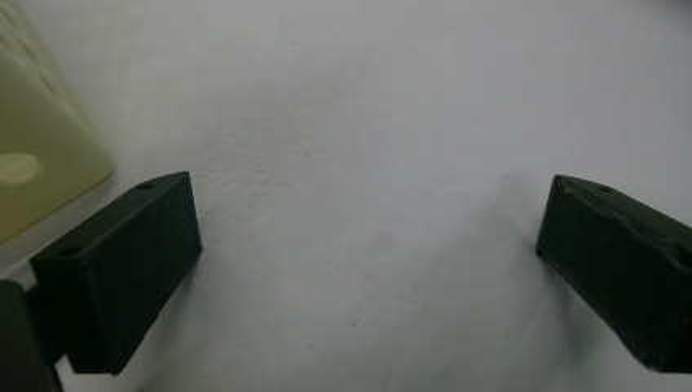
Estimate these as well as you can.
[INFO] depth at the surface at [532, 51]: 130 mm.
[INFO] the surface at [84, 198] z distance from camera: 102 mm.
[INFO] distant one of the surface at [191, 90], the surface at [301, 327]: The surface at [191, 90].
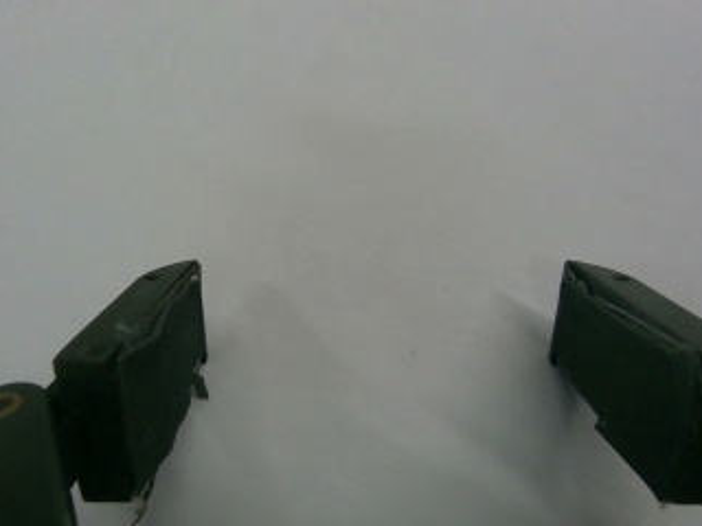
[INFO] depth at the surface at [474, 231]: 120 mm.
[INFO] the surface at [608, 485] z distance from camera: 94 mm.
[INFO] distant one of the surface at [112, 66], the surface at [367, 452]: The surface at [112, 66].
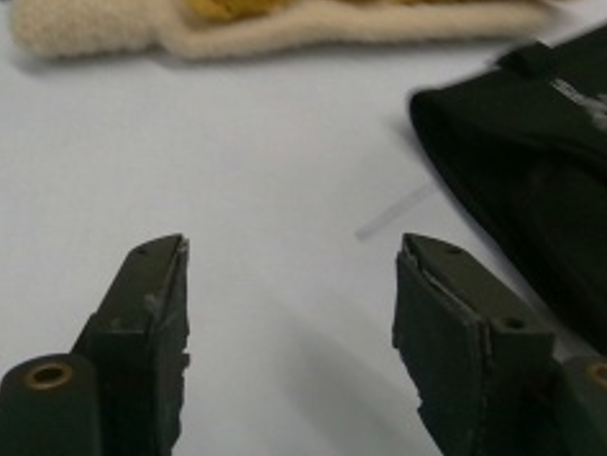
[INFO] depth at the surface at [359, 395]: 133 mm.
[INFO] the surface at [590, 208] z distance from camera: 146 mm.
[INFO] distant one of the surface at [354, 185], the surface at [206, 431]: The surface at [354, 185].
